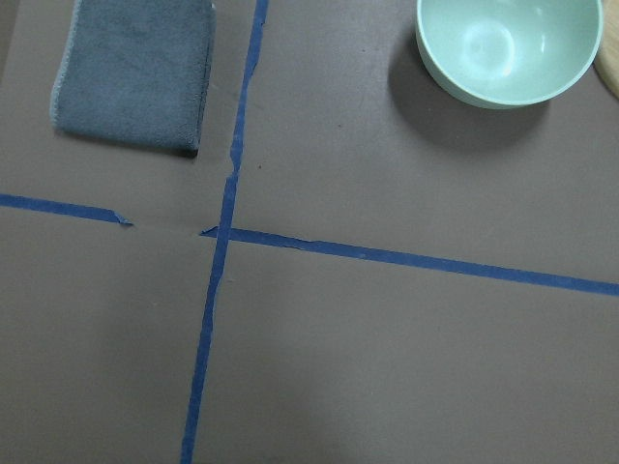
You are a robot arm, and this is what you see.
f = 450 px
Prompt: Could you estimate how far the spot at (8, 86) is from the camera?
[1] 19.7 cm [2] 5.8 cm [3] 10.7 cm [4] 36.4 cm
Response: 4

Prompt: the depth at the spot at (326, 143)?
[1] 8.2 cm [2] 17.3 cm [3] 36.7 cm
Response: 3

Prompt: what is distance of the spot at (60, 81) to the camera
[1] 5.4 cm [2] 18.8 cm [3] 35.3 cm [4] 10.1 cm
Response: 3

Prompt: How much is the distance from the spot at (8, 86) to the spot at (514, 383)?
[1] 47.7 cm [2] 28.0 cm [3] 81.1 cm [4] 138.1 cm
Response: 1

Prompt: How far off is the spot at (143, 116) from whoever took this picture?
[1] 131.9 cm [2] 35.2 cm [3] 18.2 cm [4] 68.1 cm
Response: 2

